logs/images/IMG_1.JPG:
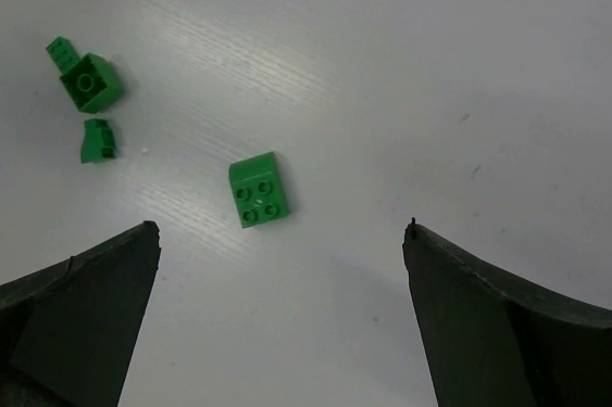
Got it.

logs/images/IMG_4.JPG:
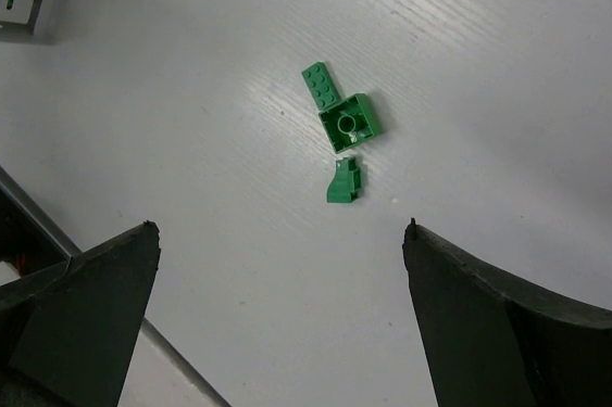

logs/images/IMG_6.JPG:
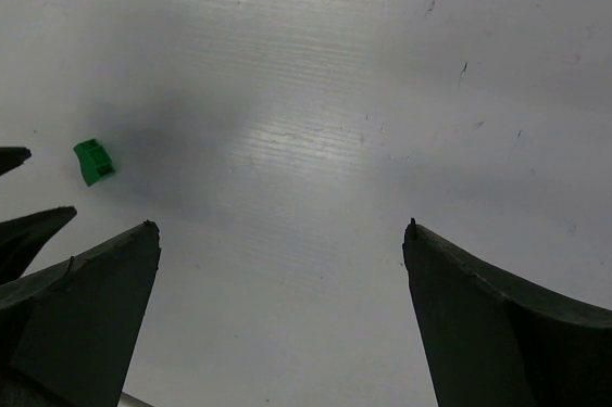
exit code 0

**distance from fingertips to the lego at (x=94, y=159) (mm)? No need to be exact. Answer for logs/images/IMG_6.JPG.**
around 238 mm

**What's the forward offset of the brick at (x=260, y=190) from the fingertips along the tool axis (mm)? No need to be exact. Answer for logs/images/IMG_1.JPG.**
around 100 mm

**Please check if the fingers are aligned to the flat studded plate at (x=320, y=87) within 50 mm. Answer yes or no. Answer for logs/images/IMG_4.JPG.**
no

